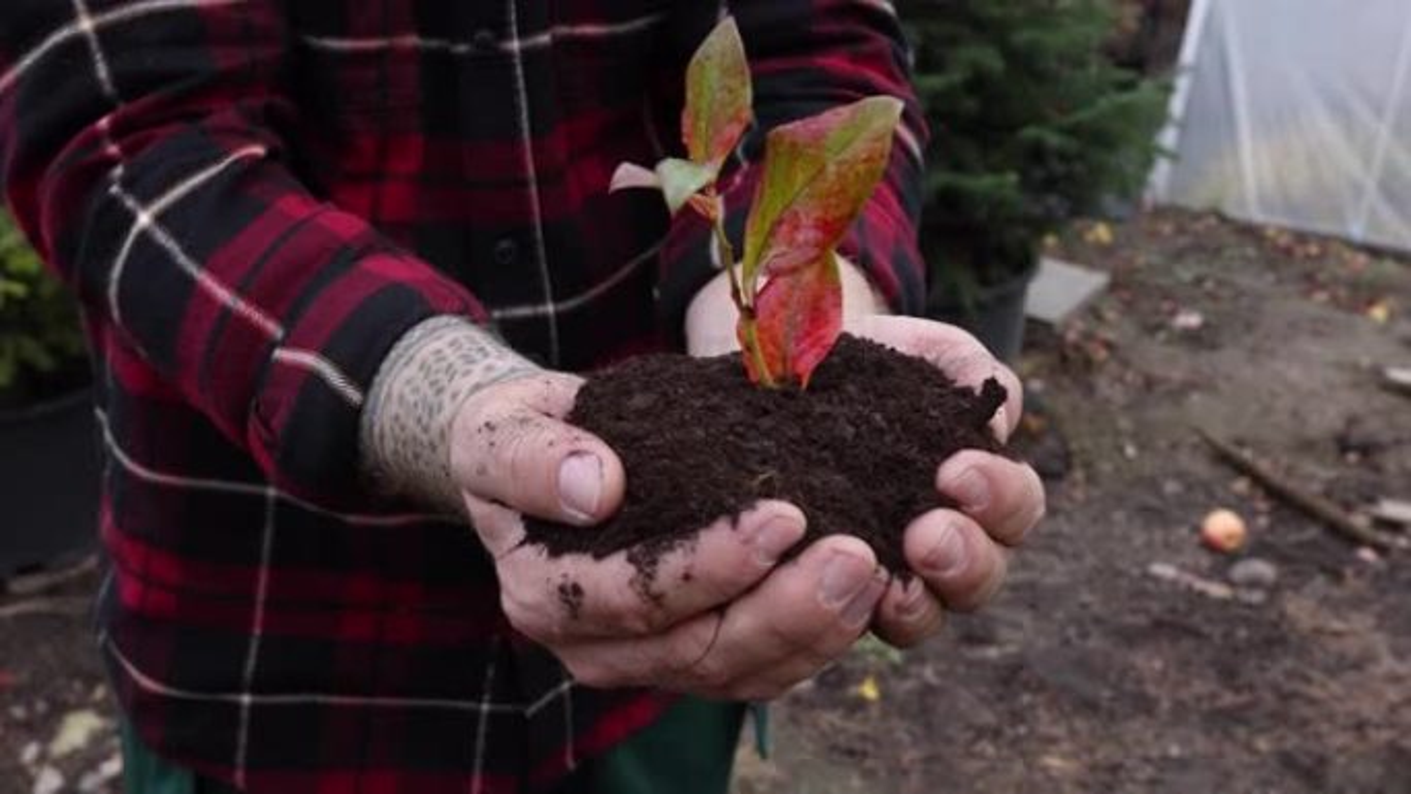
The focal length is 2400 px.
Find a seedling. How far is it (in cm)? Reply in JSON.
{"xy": [780, 205], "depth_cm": 83.4}
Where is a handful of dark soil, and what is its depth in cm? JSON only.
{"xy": [774, 446], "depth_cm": 80.1}
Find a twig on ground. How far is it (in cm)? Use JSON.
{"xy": [1298, 495], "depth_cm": 216.9}
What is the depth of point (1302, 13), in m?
3.234
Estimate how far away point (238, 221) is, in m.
0.827
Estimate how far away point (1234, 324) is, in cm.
278.1
